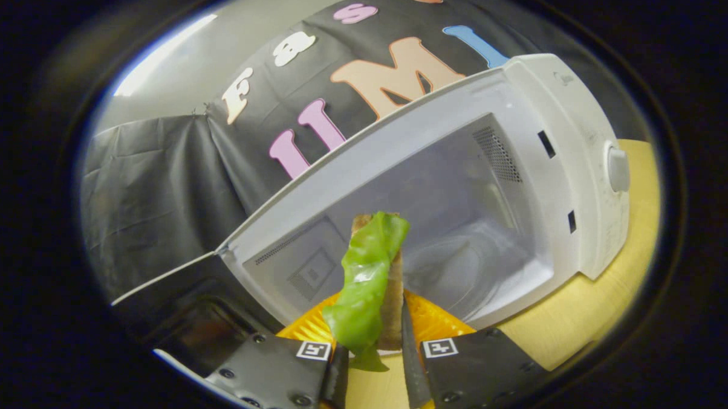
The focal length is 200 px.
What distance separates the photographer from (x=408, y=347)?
0.064m

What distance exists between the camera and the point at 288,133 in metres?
0.611

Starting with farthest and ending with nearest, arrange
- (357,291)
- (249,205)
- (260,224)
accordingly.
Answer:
1. (249,205)
2. (260,224)
3. (357,291)

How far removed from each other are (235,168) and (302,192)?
2.704ft

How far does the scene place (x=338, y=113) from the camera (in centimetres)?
54.5

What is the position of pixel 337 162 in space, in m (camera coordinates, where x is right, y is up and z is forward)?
(-0.017, 0.031, 0.121)

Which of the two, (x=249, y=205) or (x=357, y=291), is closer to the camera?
(x=357, y=291)

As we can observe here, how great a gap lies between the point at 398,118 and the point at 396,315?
136 mm

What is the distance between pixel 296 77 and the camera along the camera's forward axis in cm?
55.4

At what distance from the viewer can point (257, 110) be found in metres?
0.633

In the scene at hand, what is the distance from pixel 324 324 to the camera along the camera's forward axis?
86 millimetres

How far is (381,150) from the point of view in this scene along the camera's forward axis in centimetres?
11.3

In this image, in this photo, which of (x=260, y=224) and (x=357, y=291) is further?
(x=260, y=224)

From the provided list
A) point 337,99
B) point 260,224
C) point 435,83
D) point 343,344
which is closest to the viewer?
point 343,344

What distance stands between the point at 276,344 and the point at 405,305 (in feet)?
0.264

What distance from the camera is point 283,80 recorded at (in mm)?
572

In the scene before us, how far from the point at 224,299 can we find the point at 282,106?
801 millimetres

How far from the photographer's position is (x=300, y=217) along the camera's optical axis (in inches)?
5.32

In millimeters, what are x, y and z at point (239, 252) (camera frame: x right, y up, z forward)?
(-127, -54, 162)

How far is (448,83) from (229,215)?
0.988m

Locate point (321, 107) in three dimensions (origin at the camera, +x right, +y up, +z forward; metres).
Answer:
(-0.143, 0.360, 0.554)

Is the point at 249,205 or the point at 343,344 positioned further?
the point at 249,205

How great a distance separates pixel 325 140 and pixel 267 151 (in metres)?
0.257
